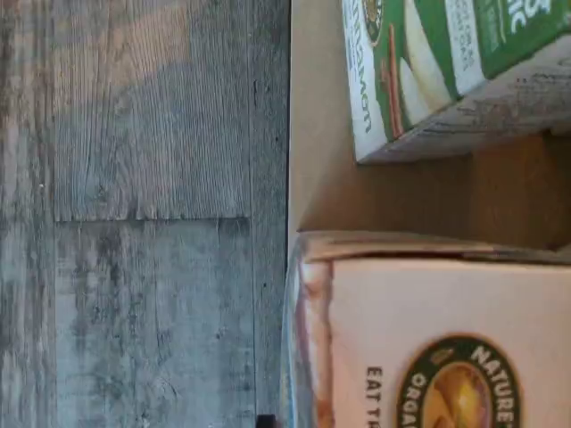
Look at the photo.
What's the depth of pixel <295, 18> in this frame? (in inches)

Roughly 11.5 in.

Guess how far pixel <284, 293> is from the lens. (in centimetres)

About 36.9 cm.

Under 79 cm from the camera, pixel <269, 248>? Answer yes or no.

Yes

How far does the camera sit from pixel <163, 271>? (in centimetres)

36.8 cm from the camera.

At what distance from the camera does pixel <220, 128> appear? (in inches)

Its depth is about 14.6 in.

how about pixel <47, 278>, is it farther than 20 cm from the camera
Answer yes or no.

Yes

